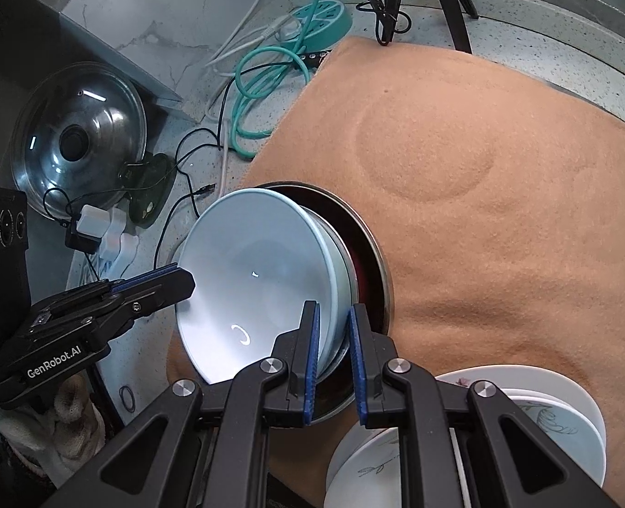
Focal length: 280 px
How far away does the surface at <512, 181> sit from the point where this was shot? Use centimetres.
16.1 cm
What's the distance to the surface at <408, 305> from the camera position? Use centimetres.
18.4 cm
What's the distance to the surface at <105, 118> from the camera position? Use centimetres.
38.8 cm
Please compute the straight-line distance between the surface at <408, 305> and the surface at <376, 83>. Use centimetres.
20.2 cm
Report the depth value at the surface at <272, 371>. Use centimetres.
7.7 cm
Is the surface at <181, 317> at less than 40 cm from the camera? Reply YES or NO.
YES
